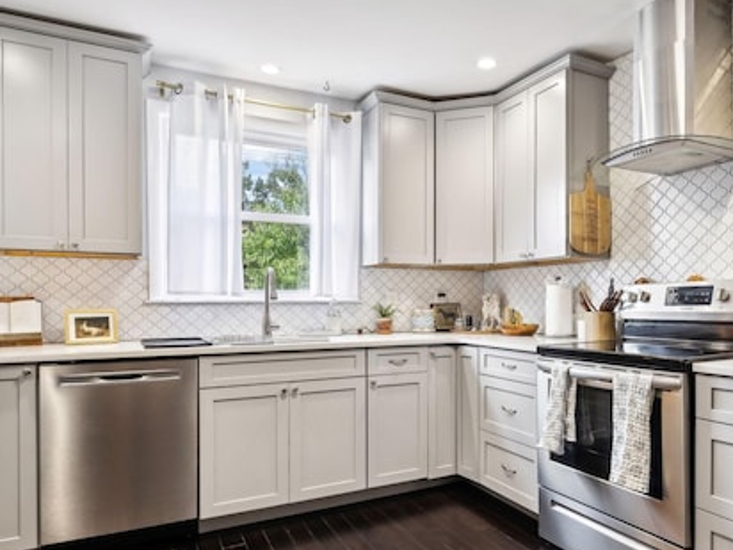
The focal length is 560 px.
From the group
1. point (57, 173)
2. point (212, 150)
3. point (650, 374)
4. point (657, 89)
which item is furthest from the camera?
point (212, 150)

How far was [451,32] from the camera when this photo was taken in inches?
117

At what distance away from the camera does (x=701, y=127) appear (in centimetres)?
241

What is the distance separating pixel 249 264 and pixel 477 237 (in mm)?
1506

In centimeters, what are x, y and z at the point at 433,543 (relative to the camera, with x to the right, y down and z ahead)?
(32, 128, 258)

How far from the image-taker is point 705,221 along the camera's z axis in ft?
8.65

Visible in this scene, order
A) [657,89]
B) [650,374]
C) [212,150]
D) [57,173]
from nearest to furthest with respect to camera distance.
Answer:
[650,374] → [657,89] → [57,173] → [212,150]

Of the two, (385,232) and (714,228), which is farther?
(385,232)

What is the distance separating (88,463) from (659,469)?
7.91 ft

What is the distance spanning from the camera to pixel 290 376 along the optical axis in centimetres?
298

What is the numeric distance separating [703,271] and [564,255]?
73 cm

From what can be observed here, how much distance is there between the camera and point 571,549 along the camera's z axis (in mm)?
2341

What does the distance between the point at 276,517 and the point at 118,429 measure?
3.04 ft

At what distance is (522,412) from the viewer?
283 centimetres

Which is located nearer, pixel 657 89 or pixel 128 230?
pixel 657 89

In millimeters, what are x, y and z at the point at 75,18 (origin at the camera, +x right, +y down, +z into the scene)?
(-1388, -1229, 2981)

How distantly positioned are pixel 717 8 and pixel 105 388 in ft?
10.7

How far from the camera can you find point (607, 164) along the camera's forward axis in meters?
2.72

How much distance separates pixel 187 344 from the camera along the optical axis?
10.1ft

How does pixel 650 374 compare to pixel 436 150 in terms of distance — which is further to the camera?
pixel 436 150

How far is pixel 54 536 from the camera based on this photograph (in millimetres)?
2539

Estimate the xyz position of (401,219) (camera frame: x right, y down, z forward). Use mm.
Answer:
(244, -365, 3797)

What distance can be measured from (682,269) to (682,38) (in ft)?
3.58
